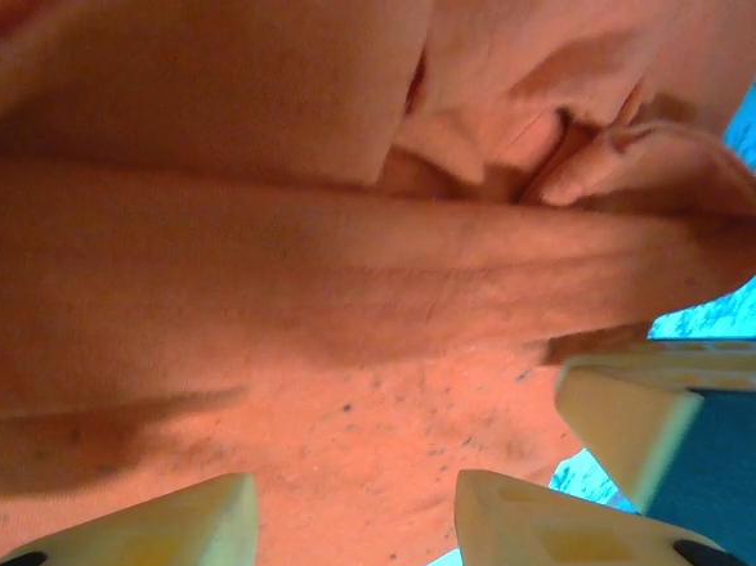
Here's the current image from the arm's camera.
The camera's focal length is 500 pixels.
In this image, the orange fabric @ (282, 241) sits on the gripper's left.
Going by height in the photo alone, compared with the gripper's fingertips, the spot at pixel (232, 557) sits lower.
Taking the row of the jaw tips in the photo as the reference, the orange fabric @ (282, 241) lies above it.
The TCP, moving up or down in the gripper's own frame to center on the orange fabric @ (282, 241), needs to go 4 cm up.
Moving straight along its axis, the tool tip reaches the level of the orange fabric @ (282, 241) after 2 cm.
